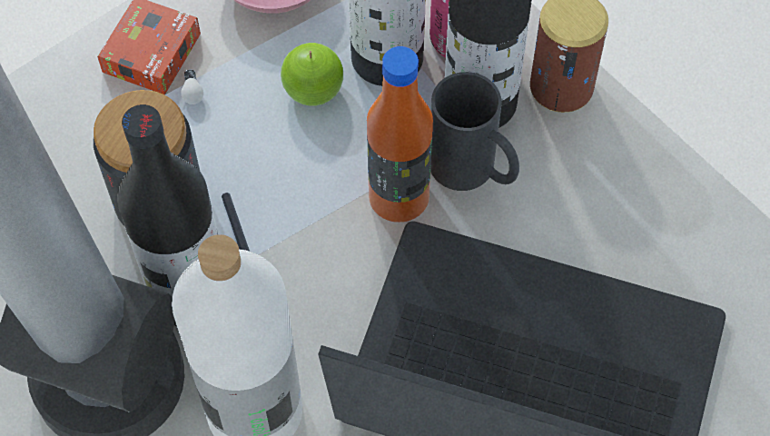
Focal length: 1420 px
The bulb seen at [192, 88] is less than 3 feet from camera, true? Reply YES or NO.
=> NO.
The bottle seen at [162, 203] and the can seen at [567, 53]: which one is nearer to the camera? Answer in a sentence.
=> Of the bottle seen at [162, 203] and the can seen at [567, 53], nearest the camera position is the bottle.
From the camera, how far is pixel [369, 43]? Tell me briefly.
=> The range from the camera to pixel [369, 43] is 4.6 feet.
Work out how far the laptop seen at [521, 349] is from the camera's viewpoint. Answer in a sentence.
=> The laptop seen at [521, 349] is at a depth of 4.3 feet.
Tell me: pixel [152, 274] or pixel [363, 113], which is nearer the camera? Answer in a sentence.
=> Of pixel [152, 274] and pixel [363, 113], nearest the camera position is pixel [152, 274].
